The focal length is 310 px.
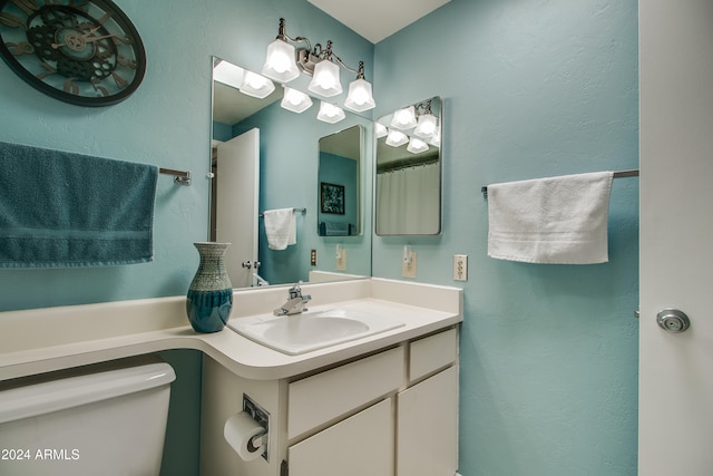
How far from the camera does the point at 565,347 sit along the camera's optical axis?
1.20 m

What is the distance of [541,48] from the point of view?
1.27 m

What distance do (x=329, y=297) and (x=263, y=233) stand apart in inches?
18.5

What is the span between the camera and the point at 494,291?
4.54 feet

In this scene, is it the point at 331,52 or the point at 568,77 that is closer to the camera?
the point at 568,77

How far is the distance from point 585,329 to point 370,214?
1.18 m

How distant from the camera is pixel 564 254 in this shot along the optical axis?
1115 millimetres

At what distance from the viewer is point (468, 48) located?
150 centimetres

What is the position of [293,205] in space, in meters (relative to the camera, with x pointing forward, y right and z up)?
(1.54, -0.31, 0.16)

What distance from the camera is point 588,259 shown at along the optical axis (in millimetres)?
1071

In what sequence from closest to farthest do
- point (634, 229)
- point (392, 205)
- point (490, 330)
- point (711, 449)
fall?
point (711, 449) → point (634, 229) → point (490, 330) → point (392, 205)

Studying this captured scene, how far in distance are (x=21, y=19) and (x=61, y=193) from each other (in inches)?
20.2

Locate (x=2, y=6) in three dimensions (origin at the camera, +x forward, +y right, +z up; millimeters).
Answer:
(868, -985, 645)

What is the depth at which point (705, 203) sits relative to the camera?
2.68ft

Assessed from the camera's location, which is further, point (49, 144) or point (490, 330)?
point (490, 330)

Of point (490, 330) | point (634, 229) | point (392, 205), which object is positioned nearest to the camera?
point (634, 229)

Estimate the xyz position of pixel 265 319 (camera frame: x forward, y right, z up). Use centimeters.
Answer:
(126, -37, -33)

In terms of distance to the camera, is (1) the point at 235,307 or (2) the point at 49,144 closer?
(2) the point at 49,144

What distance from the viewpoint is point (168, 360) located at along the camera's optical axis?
1154mm

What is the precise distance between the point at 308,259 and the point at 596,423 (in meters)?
1.34

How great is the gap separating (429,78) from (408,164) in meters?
0.46

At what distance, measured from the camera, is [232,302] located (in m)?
1.13

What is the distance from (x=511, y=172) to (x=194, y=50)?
1383 millimetres
